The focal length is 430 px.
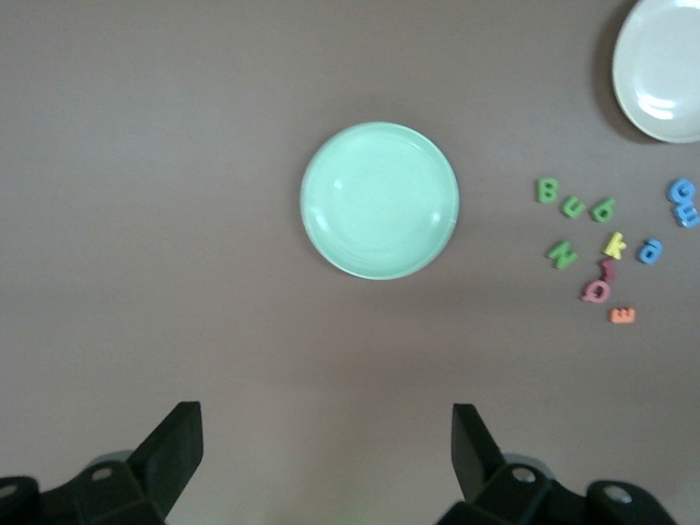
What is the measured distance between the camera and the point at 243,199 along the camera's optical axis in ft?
1.843

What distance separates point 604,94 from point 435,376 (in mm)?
451

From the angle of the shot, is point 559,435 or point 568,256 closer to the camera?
point 568,256

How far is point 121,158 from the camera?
0.542 metres

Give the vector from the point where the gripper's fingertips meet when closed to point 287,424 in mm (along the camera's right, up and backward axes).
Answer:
(-89, -173, -467)

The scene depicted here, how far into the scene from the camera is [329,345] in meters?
0.609

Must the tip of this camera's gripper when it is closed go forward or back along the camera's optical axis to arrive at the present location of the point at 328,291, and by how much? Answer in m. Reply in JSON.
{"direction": "forward", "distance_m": 0.429}

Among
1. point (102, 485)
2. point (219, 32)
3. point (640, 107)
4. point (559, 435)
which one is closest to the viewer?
point (102, 485)

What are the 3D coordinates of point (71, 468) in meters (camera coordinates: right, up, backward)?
(-0.420, -0.300, -0.626)

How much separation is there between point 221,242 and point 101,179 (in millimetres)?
171

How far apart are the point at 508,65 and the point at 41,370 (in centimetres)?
76.1

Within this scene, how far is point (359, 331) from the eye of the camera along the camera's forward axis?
607mm

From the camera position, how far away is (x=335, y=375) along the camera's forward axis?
2.031ft

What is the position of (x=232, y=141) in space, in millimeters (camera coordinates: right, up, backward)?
(-156, 162, -546)

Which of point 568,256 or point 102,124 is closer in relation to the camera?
point 102,124

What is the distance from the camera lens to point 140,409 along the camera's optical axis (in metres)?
0.613

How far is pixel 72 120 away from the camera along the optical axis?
0.530 meters

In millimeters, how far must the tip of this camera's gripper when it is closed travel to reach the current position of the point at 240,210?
446

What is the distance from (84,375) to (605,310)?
76.1cm

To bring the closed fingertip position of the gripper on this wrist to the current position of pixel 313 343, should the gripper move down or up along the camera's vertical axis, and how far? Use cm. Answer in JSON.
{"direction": "down", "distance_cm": 4.8}

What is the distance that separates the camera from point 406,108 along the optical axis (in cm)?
55.0

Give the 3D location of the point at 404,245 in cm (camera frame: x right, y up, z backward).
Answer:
(6.9, 3.0, -58.0)

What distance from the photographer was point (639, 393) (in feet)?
2.144

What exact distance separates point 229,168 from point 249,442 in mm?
400

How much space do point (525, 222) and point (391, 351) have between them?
0.263 m

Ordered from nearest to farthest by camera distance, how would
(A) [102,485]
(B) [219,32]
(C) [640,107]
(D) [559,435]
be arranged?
(A) [102,485]
(B) [219,32]
(C) [640,107]
(D) [559,435]

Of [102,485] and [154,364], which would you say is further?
[154,364]
